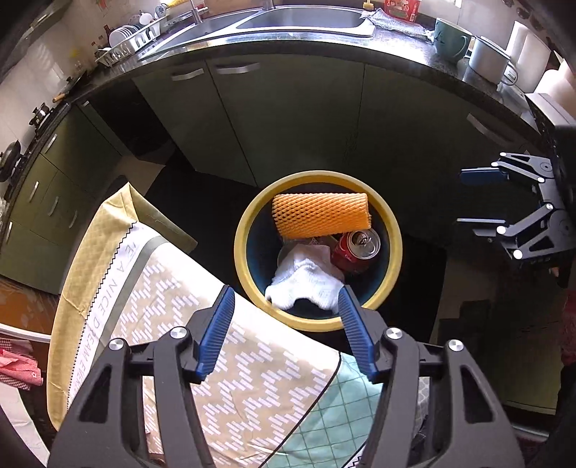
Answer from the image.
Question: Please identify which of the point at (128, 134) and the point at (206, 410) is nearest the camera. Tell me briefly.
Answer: The point at (206, 410) is closer.

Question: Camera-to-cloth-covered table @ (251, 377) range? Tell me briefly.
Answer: The cloth-covered table @ (251, 377) sits about 7.7 inches away.

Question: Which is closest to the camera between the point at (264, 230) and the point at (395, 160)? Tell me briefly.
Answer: The point at (264, 230) is the nearer one.

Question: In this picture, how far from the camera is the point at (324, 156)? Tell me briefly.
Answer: I'd estimate 25.0 inches.

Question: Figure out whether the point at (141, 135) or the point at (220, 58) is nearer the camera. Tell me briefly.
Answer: The point at (220, 58) is closest.

